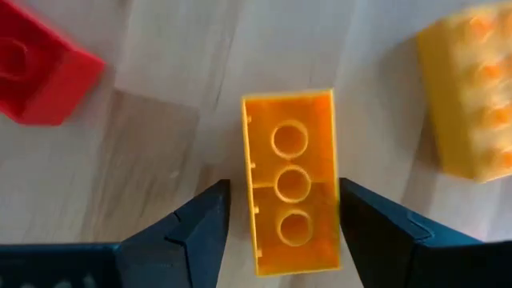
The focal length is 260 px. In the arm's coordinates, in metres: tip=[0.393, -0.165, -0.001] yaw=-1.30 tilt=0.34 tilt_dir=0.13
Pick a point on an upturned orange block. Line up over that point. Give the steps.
Upturned orange block: at (292, 180)
Going straight down, the gripper lands at: (286, 189)
Error right in the image ≈ 0.000 m
Error up in the image ≈ 0.006 m
Image right, in the arm's axes = (cos(yaw), sin(yaw)) = (cos(-1.30), sin(-1.30)) = (0.267, -0.964)
Image up, in the arm's axes = (-sin(yaw), cos(yaw)) = (0.964, 0.267)
Move = error right × image right + error up × image up = 0.000 × (0.267, -0.964) + 0.006 × (0.964, 0.267) = (0.006, 0.002) m
Goal = tip + move = (0.393, -0.165) + (0.006, 0.002) = (0.399, -0.163) m
Distance to move = √(0.006² + 0.002²) = 0.006 m
Lined up before the move (within 0.02 m)? 0.006 < 0.02, so yes
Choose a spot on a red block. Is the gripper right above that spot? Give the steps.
Red block: at (40, 76)
Going straight down, the gripper lands at: (286, 189)
Error right in the image ≈ -0.086 m
Error up in the image ≈ 0.042 m
Image right, in the arm's axes = (cos(yaw), sin(yaw)) = (cos(-1.30), sin(-1.30)) = (0.267, -0.964)
Image up, in the arm's axes = (-sin(yaw), cos(yaw)) = (0.964, 0.267)
Move = error right × image right + error up × image up = -0.086 × (0.267, -0.964) + 0.042 × (0.964, 0.267) = (0.018, 0.094) m
Goal = tip + move = (0.393, -0.165) + (0.018, 0.094) = (0.411, -0.071) m
Distance to move = √(0.018² + 0.094²) = 0.096 m
Lined up (within 0.02 m)? 0.096 ≥ 0.02, so no
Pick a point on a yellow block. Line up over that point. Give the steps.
Yellow block: at (472, 96)
Going straight down, the gripper lands at: (286, 189)
Error right in the image ≈ 0.067 m
Error up in the image ≈ 0.037 m
Image right, in the arm's axes = (cos(yaw), sin(yaw)) = (cos(-1.30), sin(-1.30)) = (0.267, -0.964)
Image up, in the arm's axes = (-sin(yaw), cos(yaw)) = (0.964, 0.267)
Move = error right × image right + error up × image up = 0.067 × (0.267, -0.964) + 0.037 × (0.964, 0.267) = (0.054, -0.055) m
Goal = tip + move = (0.393, -0.165) + (0.054, -0.055) = (0.447, -0.220) m
Distance to move = √(0.054² + (-0.055)²) = 0.077 m
Lined up before the move (within 0.02 m)? 0.077 ≥ 0.02, so no
